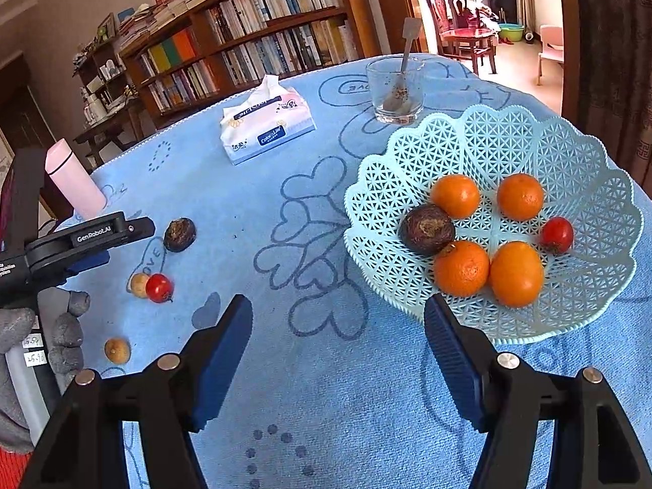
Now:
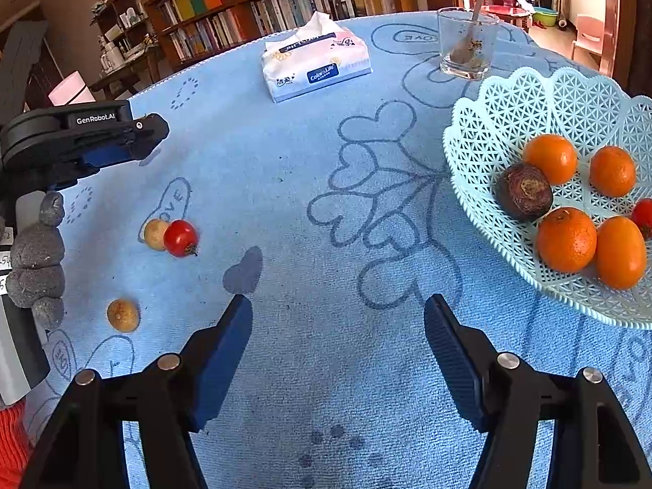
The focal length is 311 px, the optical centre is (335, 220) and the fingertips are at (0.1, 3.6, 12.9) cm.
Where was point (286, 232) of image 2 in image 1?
[238, 280]
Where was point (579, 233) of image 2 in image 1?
[464, 263]
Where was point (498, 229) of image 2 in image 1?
[399, 265]
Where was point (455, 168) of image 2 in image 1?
[356, 220]
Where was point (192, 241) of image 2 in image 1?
[168, 290]
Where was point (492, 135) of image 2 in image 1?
[402, 182]
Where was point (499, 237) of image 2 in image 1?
[395, 273]
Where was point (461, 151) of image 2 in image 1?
[367, 203]
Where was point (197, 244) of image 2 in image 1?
[172, 292]
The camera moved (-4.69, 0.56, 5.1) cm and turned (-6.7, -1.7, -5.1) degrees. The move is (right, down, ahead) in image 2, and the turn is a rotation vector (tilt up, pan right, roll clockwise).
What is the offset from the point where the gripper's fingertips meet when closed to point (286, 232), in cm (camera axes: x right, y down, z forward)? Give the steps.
Same point in image 1: (238, 280)
Lens distortion: too large to triangulate
Estimated depth: about 22.0 cm
Right of the camera = (x - centre x) * depth / focal length = (286 - 335) * 22.0 / 311 = -3.5 cm
Down from the camera = (y - centre y) * depth / focal length = (232 - 220) * 22.0 / 311 = 0.8 cm
Offset = (right, down, depth) - fingertips = (-3.5, 0.8, 22.0) - (0.1, 3.6, 12.9) = (-3.6, -2.8, 9.1) cm
Between the fingers? no
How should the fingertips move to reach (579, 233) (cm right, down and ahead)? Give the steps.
Same point in image 1: (464, 263)
Lens distortion: too large to triangulate
Estimated depth: about 12.9 cm
Right of the camera: about 13.1 cm
Down from the camera: about 0.7 cm
Offset = (right, down, depth) - fingertips = (13.1, 0.7, 12.9) - (0.1, 3.6, 12.9) = (13.0, -2.9, 0.0) cm
Between the fingers? no
